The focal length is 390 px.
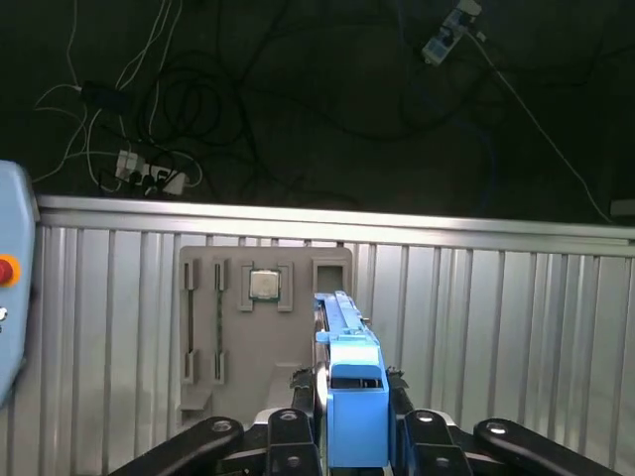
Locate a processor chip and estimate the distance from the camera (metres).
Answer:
(263, 284), 0.453 metres

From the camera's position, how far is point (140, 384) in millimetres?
479

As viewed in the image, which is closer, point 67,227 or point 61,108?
point 67,227

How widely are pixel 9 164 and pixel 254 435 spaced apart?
48.4 cm

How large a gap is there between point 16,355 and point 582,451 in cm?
69.0

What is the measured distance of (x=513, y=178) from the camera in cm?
130.2

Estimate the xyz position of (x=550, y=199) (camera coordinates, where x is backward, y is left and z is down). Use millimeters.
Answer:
(-1307, -782, -145)

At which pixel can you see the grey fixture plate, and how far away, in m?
[263,328], 0.466 m

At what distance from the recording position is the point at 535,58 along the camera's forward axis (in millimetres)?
1278

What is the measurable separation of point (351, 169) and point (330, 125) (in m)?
0.157

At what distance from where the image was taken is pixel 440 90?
50.42 inches

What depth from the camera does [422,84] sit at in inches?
50.33

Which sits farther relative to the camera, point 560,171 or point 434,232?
point 560,171

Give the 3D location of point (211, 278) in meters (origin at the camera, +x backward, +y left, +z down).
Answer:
(-0.461, 0.124, 0.041)

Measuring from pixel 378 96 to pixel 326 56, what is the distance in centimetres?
21.2

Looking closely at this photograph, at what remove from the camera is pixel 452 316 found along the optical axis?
475 millimetres

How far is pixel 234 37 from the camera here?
4.151ft

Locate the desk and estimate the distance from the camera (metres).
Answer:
(496, 328), 0.476 metres

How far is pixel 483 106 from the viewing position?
1286mm

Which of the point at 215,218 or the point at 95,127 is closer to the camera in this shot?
the point at 215,218
